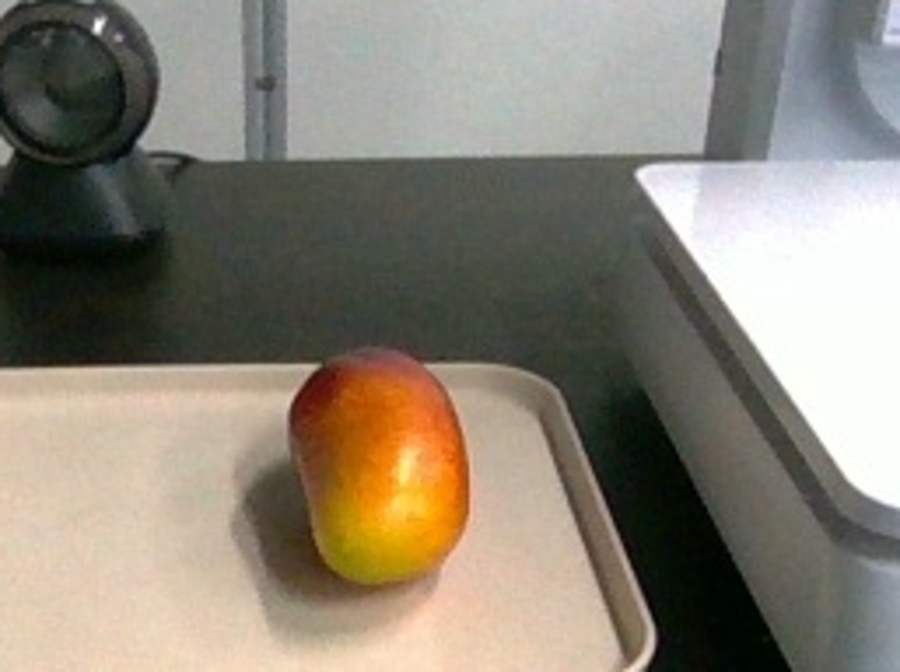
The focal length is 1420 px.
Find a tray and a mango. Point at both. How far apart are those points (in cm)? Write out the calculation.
Tray: at (26, 540), depth ≈ 51.4 cm
Mango: at (376, 435), depth ≈ 46.8 cm
Gap in the image plane ≈ 12.9 cm
Depth gap = 51.4 - 46.8 = 4.6 cm
Total distance = √(gap in the image plane² + depth gap²) = √(12.9² + 4.6²) = 13.7 cm
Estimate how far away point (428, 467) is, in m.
0.462
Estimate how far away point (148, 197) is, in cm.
76.5
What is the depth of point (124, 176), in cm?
75.0
